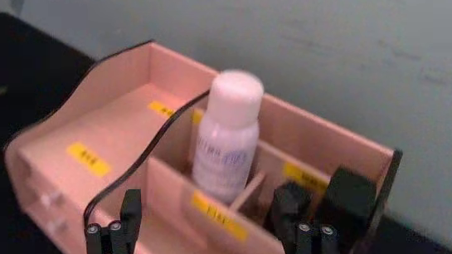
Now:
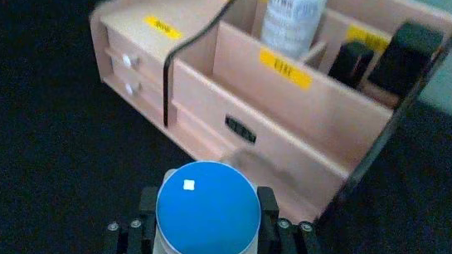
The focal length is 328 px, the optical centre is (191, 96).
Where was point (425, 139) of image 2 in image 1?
out of view
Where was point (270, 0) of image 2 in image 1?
[199, 142]
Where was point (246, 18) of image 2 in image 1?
[181, 144]
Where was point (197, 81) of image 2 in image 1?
hidden
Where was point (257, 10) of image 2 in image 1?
[192, 135]
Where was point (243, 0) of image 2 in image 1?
[175, 129]
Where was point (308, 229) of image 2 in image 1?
on the gripper
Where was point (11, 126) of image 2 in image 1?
out of view
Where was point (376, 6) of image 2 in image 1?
[311, 132]
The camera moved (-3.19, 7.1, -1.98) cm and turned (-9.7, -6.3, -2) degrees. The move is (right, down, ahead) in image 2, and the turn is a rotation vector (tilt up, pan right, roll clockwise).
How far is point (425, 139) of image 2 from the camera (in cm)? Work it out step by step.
In image 1: out of view, so can't triangulate
Depth by eye ≈ 34.5 cm
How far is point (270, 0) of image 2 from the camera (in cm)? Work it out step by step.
In image 1: (199, 142)
Lens distortion: small
With the camera's turn undone = (199, 142) rotated by (9.7, 6.3, 2) degrees = (235, 87)
Shift in y = 87 - 0 = 87 px
Pixels from centre = 87 - 96 = -9 px
Depth = (focal length * move down - pixels from centre * move ahead) / shift = (328 * 7.1 - (-9) * (-1.98)) / 87 = (2328.8 - 17.82) / 87 = 2310.98 / 87 = 26.6 cm
